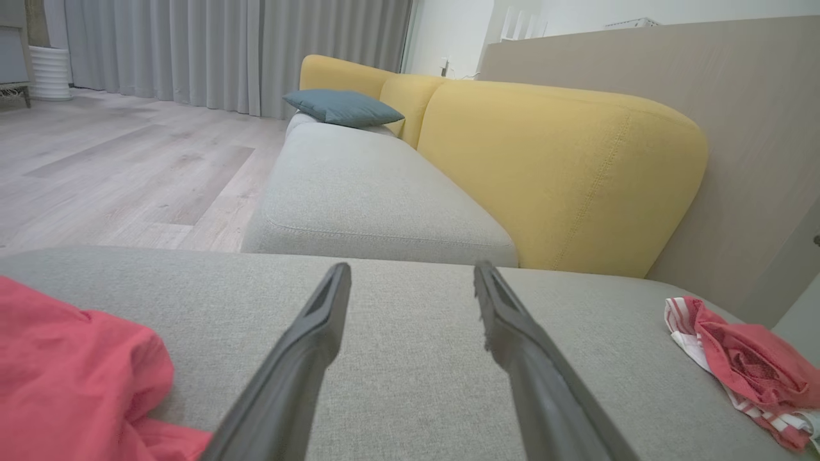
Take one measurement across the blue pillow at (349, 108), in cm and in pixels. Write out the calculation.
Physical size ~ 65.3 cm
Endpoints: (283, 97), (404, 117)
Apparent size = sqrt((404 - 283)**2 + (117 - 97)**2) = 123 px
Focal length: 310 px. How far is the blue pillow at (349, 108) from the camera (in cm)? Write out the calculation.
Depth = focal length * physical size / apparent size = 310 * 65.3 / 123 = 164.6 cm
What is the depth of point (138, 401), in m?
0.162
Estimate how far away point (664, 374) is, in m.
0.313
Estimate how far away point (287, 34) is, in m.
2.957
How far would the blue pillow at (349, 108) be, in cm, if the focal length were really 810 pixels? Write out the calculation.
Depth = focal length * physical size / apparent size = 810 * 65.3 / 123 = 430.0 cm
